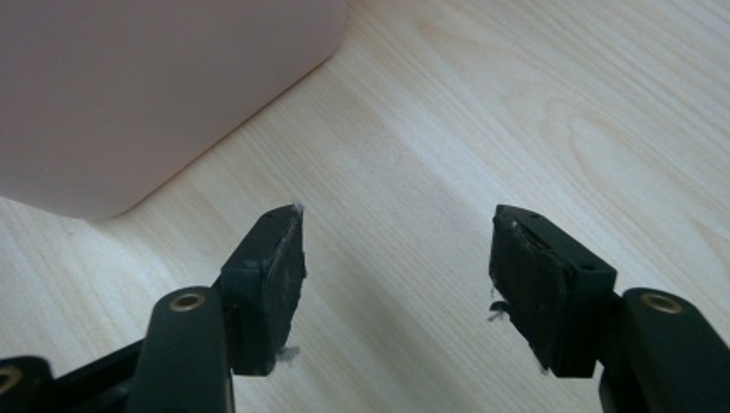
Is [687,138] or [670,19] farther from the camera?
[670,19]

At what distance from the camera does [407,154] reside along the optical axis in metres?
0.167

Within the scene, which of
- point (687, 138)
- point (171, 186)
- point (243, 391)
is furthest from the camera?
point (687, 138)

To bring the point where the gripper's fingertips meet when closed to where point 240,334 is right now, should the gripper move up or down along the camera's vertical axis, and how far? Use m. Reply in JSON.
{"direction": "down", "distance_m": 0.018}

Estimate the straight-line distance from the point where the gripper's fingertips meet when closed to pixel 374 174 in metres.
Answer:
0.055

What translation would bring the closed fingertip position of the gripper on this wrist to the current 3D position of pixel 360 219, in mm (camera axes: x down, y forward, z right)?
(-1, 44, -10)

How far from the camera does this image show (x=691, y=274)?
0.518 feet

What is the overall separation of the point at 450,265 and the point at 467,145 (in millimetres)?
56

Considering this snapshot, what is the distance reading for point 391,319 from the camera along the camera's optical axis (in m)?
0.146

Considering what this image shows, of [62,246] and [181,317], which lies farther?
[62,246]

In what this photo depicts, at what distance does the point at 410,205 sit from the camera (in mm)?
160

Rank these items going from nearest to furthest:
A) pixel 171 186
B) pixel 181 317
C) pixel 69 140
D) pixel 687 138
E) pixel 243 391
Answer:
pixel 181 317 < pixel 69 140 < pixel 243 391 < pixel 171 186 < pixel 687 138

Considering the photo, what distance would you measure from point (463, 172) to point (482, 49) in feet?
0.227

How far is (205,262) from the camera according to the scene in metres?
0.148

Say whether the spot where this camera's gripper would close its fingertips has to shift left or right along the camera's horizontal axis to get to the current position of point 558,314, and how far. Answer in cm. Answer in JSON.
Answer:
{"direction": "right", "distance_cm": 2.8}

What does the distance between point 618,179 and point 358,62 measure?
13.2cm

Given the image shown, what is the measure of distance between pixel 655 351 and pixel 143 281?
6.19 inches

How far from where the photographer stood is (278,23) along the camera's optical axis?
13.4 cm

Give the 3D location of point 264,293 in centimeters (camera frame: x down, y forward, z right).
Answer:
(1.6, 6.9, -1.9)

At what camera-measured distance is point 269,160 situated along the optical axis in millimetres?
162

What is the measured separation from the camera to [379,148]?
16.7 centimetres

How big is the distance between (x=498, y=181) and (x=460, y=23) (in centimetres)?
8.7

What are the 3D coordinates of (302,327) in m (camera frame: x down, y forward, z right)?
(0.047, 0.143, -0.024)

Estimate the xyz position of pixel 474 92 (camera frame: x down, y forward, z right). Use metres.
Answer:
(-0.055, 0.179, 0.053)

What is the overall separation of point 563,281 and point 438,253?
0.278 ft

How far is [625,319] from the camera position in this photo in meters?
0.063
